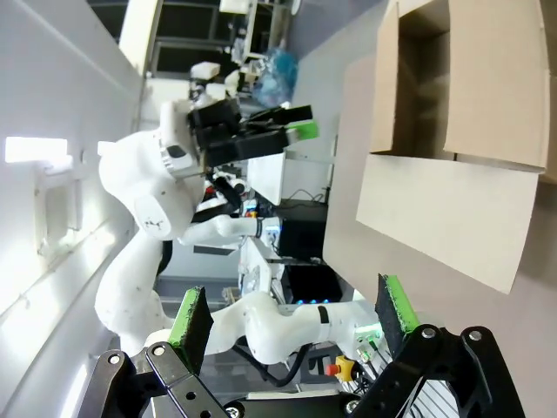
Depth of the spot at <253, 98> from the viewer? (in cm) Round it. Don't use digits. Four hundred ninety centimetres
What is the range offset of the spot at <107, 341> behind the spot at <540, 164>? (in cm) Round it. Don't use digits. Three hundred eighty-three centimetres
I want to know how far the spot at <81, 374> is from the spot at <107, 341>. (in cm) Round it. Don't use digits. One hundred eighteen centimetres
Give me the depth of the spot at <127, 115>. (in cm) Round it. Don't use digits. Four hundred eighty-eight centimetres
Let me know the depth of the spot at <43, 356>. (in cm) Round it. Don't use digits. Two hundred ten centimetres
